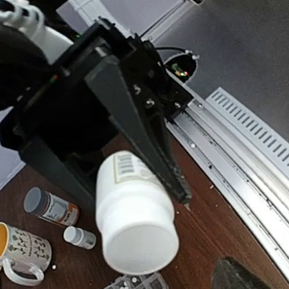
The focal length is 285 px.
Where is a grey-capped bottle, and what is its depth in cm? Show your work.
Location: (50, 207)
Opposite edges: (45, 220), (56, 196)
Apparent size = sqrt((56 - 45)^2 + (220 - 196)^2) = 26 px
True size ≈ 5.1 cm
Depth = focal length * true size / apparent size = 285 * 5.1 / 26 = 55.9 cm
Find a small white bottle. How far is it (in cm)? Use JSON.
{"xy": [81, 236], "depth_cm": 47.9}
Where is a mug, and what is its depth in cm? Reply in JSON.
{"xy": [19, 249], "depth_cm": 48.8}
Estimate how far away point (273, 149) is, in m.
0.381
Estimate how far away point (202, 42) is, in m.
0.602
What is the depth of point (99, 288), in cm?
44.5
